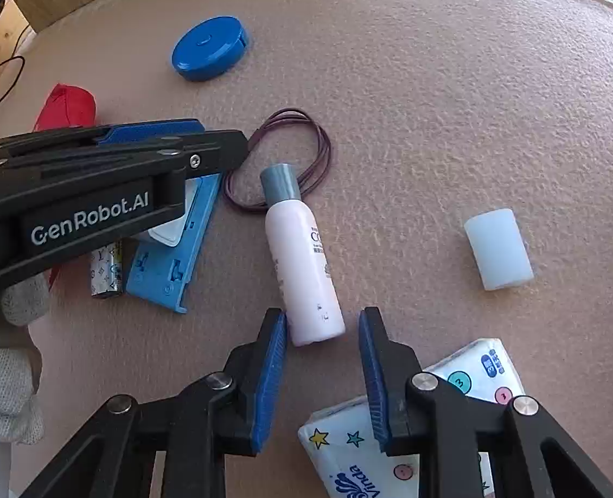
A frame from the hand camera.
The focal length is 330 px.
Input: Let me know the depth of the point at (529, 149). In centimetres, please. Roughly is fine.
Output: 12
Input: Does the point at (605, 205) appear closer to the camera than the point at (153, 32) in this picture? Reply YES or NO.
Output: YES
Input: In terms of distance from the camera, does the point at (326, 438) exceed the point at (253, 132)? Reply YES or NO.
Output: NO
